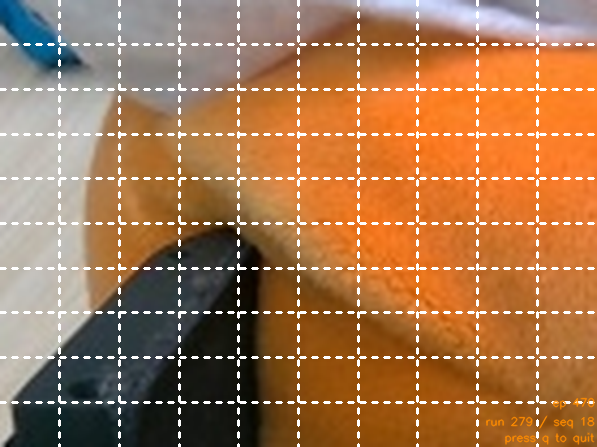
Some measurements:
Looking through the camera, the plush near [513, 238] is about 2.8 in away.
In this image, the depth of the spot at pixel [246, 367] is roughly 3.4 in.
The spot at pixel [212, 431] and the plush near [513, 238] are 1.2 in apart.
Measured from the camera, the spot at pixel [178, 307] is 3.1 in away.
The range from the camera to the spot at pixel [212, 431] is 3.2 in.
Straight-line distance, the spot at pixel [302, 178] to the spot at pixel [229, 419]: 0.9 in.
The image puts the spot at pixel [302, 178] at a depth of 3.2 in.
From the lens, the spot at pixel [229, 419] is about 3.3 in away.
